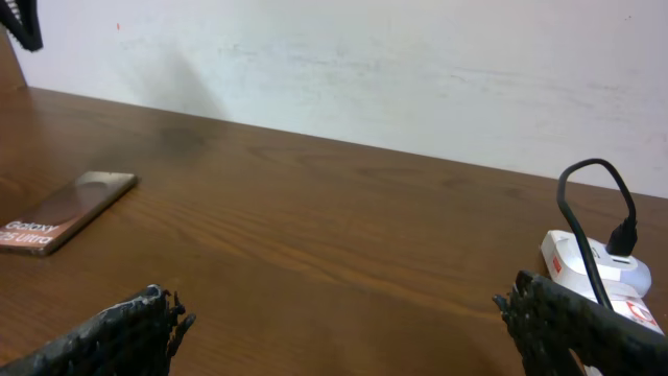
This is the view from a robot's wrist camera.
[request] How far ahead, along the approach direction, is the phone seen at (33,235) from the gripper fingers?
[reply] about 22.3 centimeters
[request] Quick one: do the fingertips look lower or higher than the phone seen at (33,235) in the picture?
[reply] lower
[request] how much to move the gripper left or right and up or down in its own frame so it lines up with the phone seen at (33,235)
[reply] 31.1 centimeters left; 12.1 centimeters down
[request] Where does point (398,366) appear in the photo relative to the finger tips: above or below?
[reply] below
